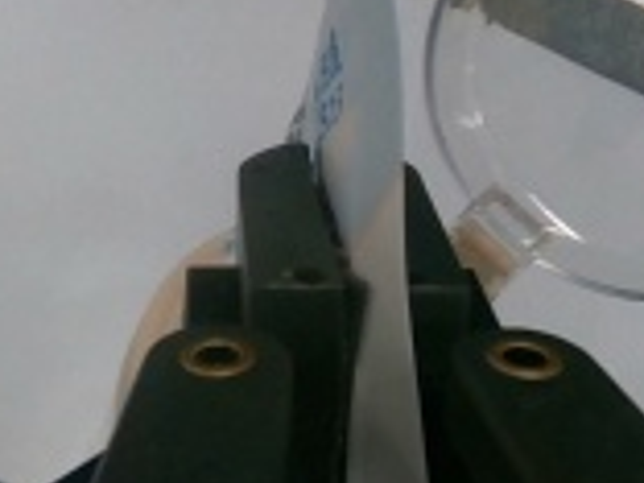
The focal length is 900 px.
Operator: Give the depth of the surface at [497, 377] relative to the camera.
(1) 2.2 centimeters
(2) 7.8 centimeters
(3) 1.2 centimeters
(4) 4.1 centimeters
Robot: (2)
Operator: Quick one: depth of the surface at [538, 249]?
(1) 29.2 centimeters
(2) 18.7 centimeters
Robot: (2)
Operator: Is the surface at [447, 88] less than 40 centimeters out from the lens?
(1) Yes
(2) No
Robot: (1)
Operator: The surface at [584, 336] — depth?
(1) 69.4 centimeters
(2) 32.4 centimeters
(3) 148.4 centimeters
Robot: (2)
Operator: Report the depth value at the surface at [158, 101].
(1) 47.6 centimeters
(2) 73.3 centimeters
(3) 30.9 centimeters
(4) 112.9 centimeters
Robot: (3)
